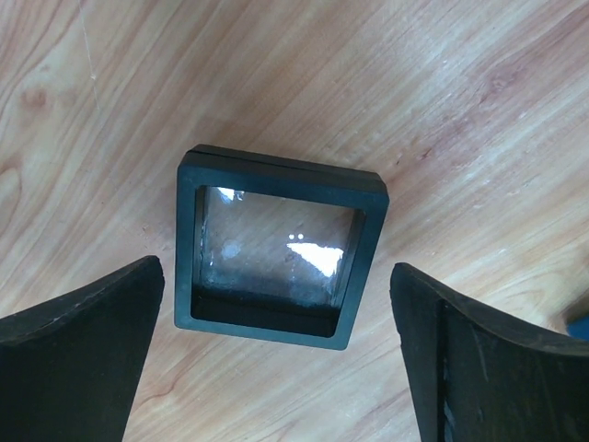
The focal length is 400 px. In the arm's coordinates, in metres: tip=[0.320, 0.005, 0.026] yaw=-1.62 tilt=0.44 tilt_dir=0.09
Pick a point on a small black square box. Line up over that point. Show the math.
Small black square box: pixel (282, 216)
Going straight down, the gripper lands at: (278, 250)
Error right in the image: about 0.001 m
Error up in the image: about 0.015 m
Image right, in the arm's axes = (cos(yaw), sin(yaw)) = (cos(-1.62), sin(-1.62)) = (-0.049, -0.999)
Image up, in the arm's axes = (-sin(yaw), cos(yaw)) = (0.999, -0.049)
Move = error right * image right + error up * image up = 0.001 * (-0.049, -0.999) + 0.015 * (0.999, -0.049) = (0.015, -0.002) m
Goal = tip + move = (0.320, 0.005) + (0.015, -0.002) = (0.335, 0.003) m
Length of the move = sqrt(0.015^2 + (-0.002)^2) = 0.015 m
Lined up already (within 0.02 m)? 0.015 < 0.02, so yes
